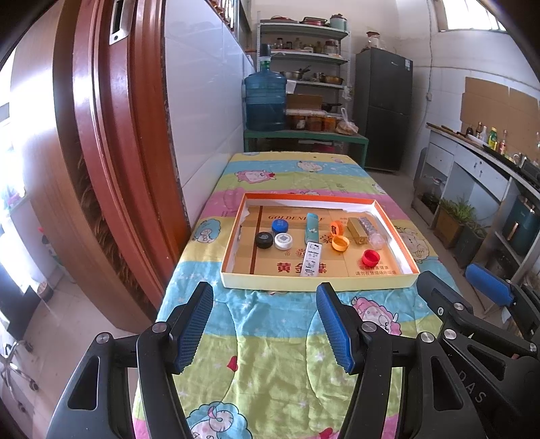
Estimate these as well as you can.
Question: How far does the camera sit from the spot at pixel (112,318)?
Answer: About 628 millimetres.

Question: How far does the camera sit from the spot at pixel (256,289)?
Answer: About 284 millimetres.

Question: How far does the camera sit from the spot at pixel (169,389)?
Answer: About 45 millimetres.

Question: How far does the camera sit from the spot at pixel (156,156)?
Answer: About 281 millimetres.

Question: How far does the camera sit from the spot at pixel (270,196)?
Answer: About 448 millimetres.

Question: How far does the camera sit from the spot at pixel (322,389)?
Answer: About 171 millimetres.

